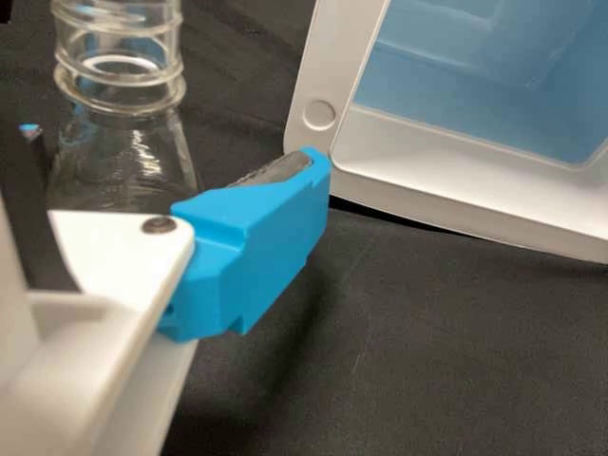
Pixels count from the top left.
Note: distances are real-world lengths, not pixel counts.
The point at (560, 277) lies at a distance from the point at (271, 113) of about 9.2 in.
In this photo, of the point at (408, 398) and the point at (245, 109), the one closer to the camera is the point at (408, 398).
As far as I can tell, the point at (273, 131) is 12.2 in from the camera.
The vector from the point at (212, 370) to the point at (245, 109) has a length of 8.3 in.
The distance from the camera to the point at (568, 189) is 11.8 in.
